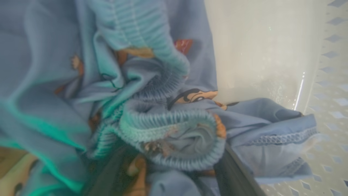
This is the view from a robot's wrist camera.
deeper of the point at column 287, row 98 and the point at column 211, row 21: The point at column 287, row 98
the point at column 273, row 93 range from camera: 12.0 cm
the point at column 228, row 98 depth estimate: 11.4 cm
the point at column 256, row 107 distance to camera: 10.9 cm
depth reading for the point at column 220, row 100: 11.3 cm
dist the point at column 211, row 21 to the point at column 220, row 100: 6.0 cm
the point at column 240, row 97 camera range: 11.7 cm
